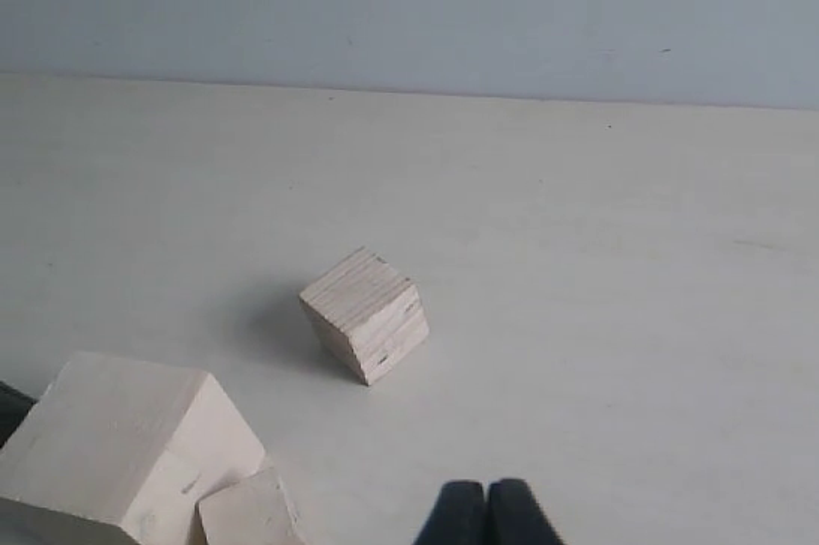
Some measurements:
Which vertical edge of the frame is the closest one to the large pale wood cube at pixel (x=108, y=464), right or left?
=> Left
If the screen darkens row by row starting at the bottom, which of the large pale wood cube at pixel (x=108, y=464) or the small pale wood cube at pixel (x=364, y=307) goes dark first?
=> The large pale wood cube
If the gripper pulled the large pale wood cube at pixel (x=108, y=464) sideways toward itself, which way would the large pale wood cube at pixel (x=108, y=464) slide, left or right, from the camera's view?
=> Right
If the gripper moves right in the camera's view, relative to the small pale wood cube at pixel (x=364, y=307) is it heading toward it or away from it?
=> Away from it
